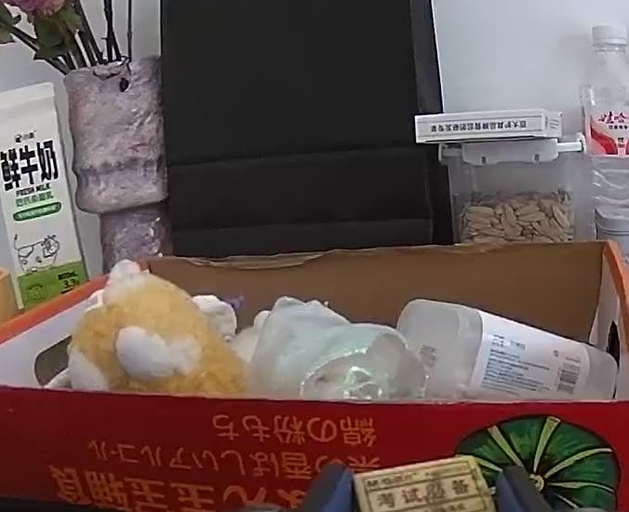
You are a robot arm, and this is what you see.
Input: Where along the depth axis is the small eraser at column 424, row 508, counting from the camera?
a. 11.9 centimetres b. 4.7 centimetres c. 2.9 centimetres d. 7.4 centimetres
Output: a.
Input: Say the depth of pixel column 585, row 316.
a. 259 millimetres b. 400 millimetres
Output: b.
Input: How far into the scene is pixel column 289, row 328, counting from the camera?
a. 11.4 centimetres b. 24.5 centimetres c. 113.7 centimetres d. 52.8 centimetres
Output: b.
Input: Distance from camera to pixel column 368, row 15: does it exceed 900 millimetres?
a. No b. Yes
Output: a.
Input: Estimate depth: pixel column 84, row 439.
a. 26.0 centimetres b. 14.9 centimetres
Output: a.
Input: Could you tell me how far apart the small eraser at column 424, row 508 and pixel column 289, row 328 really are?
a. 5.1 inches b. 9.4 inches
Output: a.
